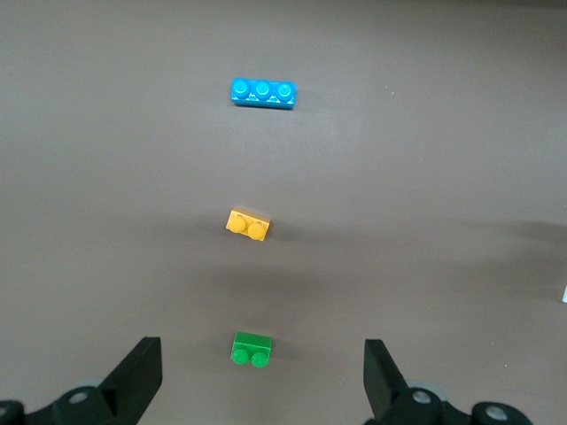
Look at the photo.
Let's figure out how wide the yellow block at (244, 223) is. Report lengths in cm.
3.3 centimetres

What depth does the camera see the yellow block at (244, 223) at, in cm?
52.8 centimetres

